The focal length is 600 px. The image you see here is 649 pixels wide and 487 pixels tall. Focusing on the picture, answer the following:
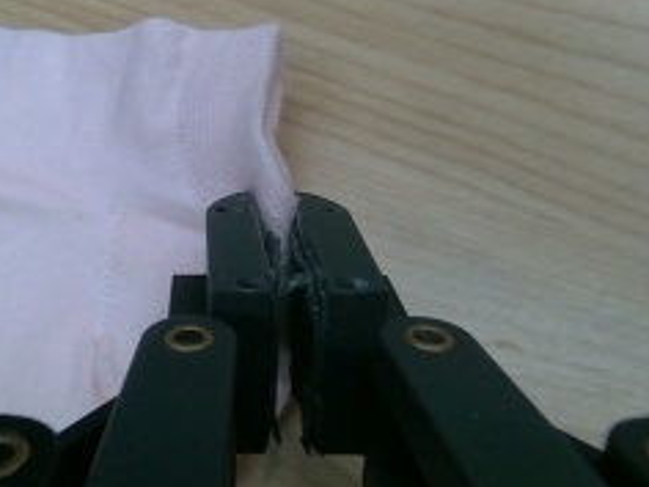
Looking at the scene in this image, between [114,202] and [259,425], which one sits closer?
[259,425]

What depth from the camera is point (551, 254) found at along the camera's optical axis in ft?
0.378

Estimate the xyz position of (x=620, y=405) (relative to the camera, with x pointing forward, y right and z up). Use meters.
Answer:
(0.105, 0.046, -0.025)

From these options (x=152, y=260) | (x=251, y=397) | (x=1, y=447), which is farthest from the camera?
(x=152, y=260)

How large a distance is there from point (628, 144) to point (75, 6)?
0.450ft

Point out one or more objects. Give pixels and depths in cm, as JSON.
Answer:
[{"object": "sock", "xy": [15, 171], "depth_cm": 11.8}]

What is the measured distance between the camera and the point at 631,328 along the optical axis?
109 mm

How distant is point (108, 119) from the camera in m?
0.118

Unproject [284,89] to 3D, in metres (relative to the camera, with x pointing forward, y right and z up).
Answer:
(0.134, -0.009, 0.035)

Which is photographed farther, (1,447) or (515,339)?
(515,339)

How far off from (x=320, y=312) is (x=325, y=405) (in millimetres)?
12

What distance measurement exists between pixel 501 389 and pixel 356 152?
0.070 m

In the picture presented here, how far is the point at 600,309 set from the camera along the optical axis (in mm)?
111

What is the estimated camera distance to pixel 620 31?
0.431ft

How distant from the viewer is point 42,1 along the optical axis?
0.157 meters

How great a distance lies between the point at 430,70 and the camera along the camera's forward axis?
0.436 ft

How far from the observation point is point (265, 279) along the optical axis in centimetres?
7.9
